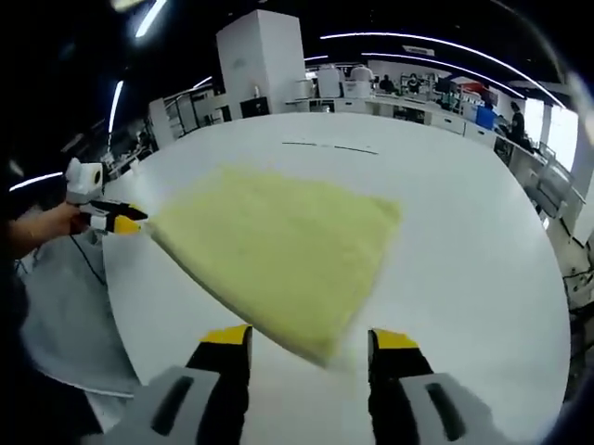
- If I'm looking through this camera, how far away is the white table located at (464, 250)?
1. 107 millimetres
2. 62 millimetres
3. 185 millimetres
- 3
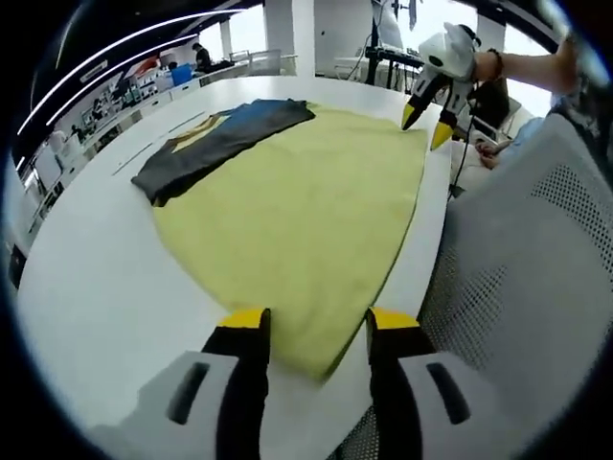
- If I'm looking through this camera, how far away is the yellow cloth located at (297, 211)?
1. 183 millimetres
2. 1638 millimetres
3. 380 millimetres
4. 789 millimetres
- 1
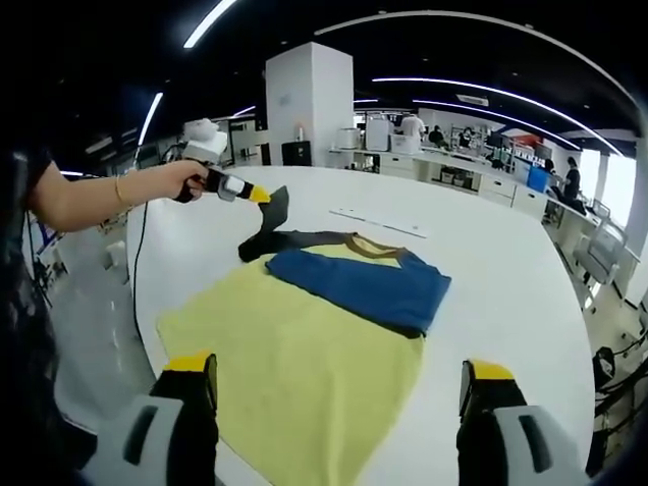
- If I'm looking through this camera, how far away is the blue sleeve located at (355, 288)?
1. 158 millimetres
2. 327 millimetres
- 2
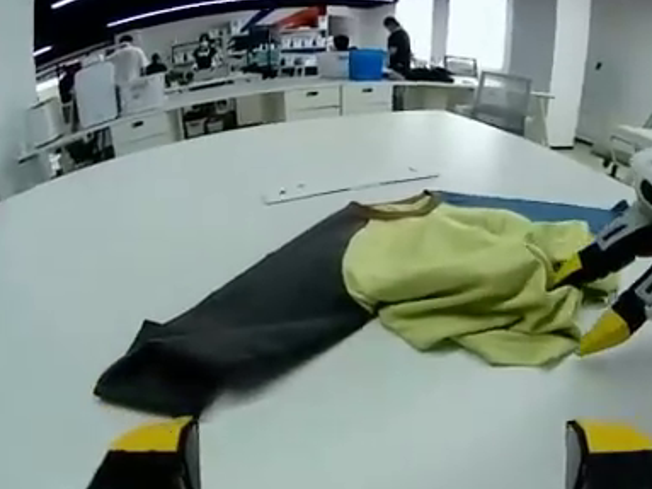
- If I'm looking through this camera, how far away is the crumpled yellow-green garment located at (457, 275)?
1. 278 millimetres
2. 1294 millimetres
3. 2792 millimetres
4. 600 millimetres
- 1
